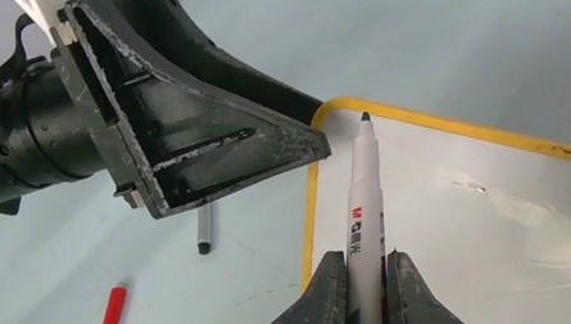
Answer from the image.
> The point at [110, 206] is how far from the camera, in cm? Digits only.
54
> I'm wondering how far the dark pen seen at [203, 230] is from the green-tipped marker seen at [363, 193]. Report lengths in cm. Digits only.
35
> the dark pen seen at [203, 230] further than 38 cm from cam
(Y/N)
Y.
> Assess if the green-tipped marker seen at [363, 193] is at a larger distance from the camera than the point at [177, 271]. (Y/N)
N.
